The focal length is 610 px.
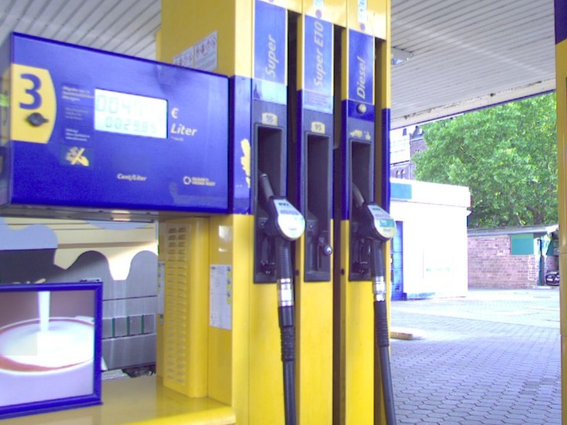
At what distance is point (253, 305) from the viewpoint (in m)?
19.7

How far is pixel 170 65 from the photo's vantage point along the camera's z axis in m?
1.60

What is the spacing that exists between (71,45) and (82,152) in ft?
0.67

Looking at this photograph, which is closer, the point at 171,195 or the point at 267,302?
the point at 171,195

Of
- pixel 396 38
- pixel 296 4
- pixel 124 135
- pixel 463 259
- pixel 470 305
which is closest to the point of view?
pixel 124 135

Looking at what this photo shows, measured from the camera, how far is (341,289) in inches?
413

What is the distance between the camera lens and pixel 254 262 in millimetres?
21828

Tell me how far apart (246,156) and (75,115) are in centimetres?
37

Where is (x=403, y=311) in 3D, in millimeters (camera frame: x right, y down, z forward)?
(3602, 2854, 17882)

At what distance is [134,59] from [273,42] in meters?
0.53

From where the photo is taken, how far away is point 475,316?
16.3 m

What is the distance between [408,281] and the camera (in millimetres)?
23047

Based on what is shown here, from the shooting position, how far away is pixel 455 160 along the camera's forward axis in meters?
36.7

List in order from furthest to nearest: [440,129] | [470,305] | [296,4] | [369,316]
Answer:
[440,129] > [470,305] > [369,316] > [296,4]

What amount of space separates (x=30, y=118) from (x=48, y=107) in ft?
0.33

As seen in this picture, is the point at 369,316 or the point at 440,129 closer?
the point at 369,316

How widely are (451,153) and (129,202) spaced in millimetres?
38984

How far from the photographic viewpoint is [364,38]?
1645mm

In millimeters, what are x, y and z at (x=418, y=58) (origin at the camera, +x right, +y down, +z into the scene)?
(401, -438, 1788)

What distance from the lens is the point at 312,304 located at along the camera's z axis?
1066 centimetres

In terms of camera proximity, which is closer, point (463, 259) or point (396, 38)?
point (396, 38)

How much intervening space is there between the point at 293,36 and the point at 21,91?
61cm

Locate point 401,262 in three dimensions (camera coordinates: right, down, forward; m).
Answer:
(4.58, 1.86, 23.13)
